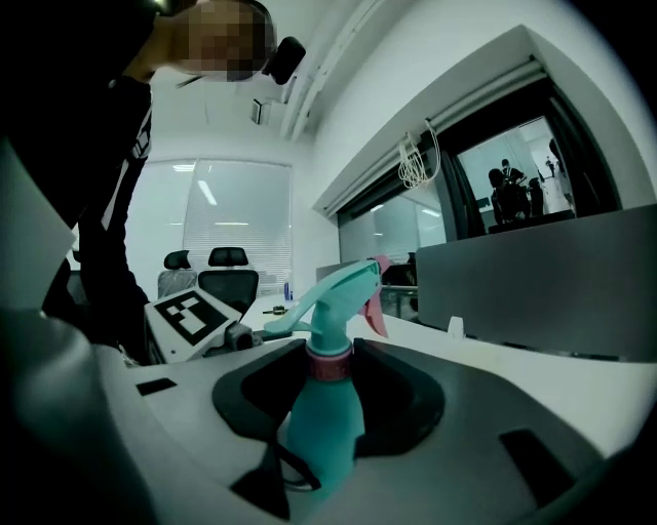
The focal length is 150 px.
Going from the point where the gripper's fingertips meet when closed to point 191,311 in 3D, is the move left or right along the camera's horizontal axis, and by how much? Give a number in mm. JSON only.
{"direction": "left", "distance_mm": 118}

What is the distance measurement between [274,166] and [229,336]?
207.9 centimetres

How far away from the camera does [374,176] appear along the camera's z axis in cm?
106.5

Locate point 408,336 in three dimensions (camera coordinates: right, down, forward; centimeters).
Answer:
(22.0, 20.4, 39.1)

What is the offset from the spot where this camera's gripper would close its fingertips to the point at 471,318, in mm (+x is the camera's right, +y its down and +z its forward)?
(346, 75, 180)

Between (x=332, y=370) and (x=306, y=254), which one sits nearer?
(x=332, y=370)

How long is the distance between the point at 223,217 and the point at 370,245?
170.6cm

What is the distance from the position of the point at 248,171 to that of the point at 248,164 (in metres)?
0.102

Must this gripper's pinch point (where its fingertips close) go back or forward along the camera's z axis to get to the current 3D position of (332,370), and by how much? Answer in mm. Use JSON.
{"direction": "back", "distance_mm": 19}

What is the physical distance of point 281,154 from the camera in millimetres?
1675

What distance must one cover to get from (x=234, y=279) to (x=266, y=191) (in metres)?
1.062

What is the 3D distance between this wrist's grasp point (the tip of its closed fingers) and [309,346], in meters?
0.014

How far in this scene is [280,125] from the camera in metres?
1.616

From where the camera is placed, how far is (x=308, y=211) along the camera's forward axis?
1.799 meters

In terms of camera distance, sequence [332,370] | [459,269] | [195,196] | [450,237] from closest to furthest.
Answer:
1. [332,370]
2. [459,269]
3. [450,237]
4. [195,196]

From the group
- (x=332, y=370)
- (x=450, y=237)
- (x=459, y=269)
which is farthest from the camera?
(x=450, y=237)

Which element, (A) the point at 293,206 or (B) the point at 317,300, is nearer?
(B) the point at 317,300

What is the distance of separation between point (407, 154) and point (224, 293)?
65.42 inches

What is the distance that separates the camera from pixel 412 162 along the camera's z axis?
2.399 ft

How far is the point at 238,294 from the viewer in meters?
1.225

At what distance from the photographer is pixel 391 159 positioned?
887 mm

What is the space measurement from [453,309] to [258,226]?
1.763m

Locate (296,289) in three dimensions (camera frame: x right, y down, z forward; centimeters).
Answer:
(-38.4, 28.1, 172.2)

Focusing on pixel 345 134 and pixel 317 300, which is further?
pixel 345 134

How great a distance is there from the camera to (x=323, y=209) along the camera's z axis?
182.9 centimetres

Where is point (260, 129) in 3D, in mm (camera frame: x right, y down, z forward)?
(-919, -1781, 1561)

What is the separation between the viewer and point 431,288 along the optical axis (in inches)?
15.68
